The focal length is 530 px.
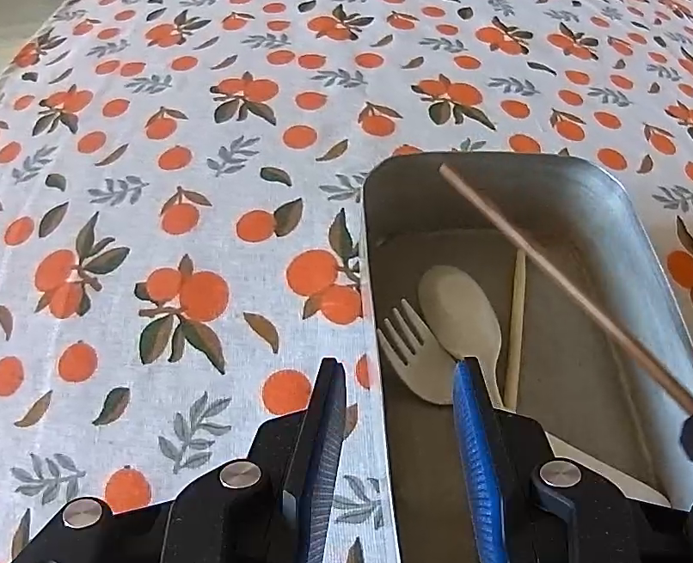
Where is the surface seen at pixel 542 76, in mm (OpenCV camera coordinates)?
(148, -156, 360)

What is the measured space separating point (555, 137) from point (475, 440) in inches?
10.93

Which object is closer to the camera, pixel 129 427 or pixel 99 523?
pixel 99 523

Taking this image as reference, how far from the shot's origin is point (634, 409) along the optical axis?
8.21 inches

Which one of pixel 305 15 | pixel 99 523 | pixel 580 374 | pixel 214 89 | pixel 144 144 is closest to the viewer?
pixel 99 523

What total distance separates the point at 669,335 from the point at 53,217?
12.51 inches

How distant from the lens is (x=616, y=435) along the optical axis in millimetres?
204

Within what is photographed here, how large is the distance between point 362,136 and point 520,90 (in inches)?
5.08

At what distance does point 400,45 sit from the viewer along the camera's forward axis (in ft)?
1.240

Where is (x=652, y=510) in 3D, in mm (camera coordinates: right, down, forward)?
(48, 39, 70)

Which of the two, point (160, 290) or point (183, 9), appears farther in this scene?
point (183, 9)

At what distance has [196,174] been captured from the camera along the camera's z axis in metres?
0.292

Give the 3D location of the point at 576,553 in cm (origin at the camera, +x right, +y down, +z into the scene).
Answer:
(3.1, 3.9, 6.2)

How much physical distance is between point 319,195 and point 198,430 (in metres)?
0.140

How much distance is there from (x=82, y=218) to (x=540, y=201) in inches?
9.74

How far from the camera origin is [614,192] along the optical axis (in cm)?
22.0

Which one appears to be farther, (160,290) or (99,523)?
(160,290)

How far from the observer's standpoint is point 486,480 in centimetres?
8.4

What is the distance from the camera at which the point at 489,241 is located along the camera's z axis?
26.1 cm

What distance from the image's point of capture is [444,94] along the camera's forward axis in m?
0.341

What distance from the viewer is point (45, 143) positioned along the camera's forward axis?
12.21 inches

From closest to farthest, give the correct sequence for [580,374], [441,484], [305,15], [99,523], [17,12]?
1. [99,523]
2. [441,484]
3. [580,374]
4. [305,15]
5. [17,12]

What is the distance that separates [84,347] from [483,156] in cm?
20.6
